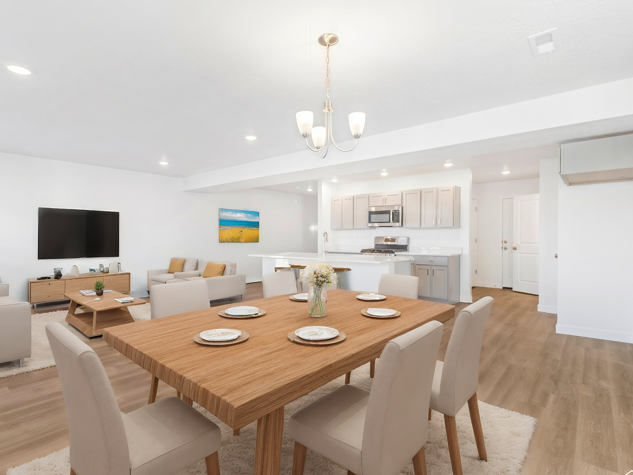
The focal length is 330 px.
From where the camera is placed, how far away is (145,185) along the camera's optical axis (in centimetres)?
677

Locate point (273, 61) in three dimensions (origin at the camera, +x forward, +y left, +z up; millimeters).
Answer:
(2456, 314, 1285)

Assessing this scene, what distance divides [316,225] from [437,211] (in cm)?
460

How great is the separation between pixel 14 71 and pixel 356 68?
2668 mm

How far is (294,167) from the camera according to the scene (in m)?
5.10

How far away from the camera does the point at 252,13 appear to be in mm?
1936

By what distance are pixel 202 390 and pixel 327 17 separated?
6.75 feet

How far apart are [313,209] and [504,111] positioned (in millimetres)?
7321

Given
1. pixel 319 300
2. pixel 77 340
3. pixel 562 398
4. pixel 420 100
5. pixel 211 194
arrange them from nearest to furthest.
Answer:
pixel 77 340
pixel 319 300
pixel 562 398
pixel 420 100
pixel 211 194

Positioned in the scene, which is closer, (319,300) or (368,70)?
(319,300)

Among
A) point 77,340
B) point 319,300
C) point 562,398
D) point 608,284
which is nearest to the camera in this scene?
point 77,340

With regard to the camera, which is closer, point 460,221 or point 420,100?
point 420,100

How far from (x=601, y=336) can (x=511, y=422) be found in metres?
2.73

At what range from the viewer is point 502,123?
3.31 metres

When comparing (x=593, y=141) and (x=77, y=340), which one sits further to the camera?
(x=593, y=141)

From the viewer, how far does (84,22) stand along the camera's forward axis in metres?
2.00

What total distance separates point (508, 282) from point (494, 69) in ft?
20.3

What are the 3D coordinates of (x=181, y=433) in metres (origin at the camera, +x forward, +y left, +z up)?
(1.29, 0.53, -0.76)

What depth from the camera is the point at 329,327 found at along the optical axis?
179 cm

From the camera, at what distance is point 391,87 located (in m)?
2.89

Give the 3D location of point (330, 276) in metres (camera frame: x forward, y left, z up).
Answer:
(1.97, -0.08, -0.23)

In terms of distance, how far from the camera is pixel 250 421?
1.01 m

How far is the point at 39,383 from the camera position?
2.72m
